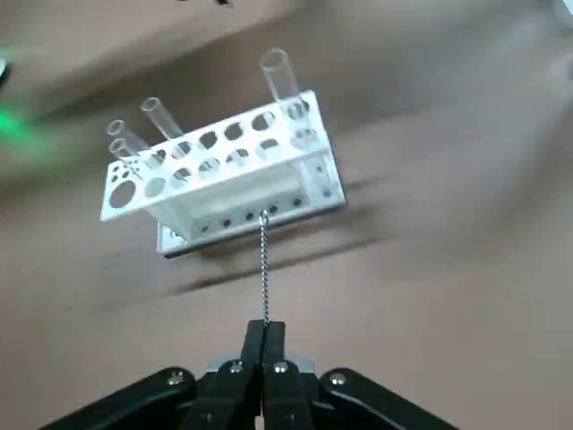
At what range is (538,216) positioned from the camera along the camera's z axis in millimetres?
298

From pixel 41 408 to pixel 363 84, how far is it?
512mm

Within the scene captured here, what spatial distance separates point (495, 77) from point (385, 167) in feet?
0.525

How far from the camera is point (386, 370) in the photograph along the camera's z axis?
0.917 feet

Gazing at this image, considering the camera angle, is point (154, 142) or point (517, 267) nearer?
point (517, 267)

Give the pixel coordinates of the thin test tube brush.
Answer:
(266, 260)

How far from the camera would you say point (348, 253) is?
0.335 meters

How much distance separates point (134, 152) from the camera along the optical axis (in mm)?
317

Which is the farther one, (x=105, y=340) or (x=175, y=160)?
(x=105, y=340)

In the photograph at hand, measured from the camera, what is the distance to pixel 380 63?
0.441 m

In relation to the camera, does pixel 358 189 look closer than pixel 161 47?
Yes

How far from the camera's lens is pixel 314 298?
1.067 feet

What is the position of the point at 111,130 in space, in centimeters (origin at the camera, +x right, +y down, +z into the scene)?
(-15.4, -7.5, 30.2)

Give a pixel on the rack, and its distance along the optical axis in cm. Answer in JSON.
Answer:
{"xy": [225, 175], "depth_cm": 30.1}

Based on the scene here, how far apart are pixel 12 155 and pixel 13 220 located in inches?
6.41

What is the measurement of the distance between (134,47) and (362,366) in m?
0.685

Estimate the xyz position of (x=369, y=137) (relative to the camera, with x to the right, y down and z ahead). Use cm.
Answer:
(9.2, -8.9, 39.1)

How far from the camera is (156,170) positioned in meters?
0.324

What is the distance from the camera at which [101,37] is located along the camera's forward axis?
2.369 ft
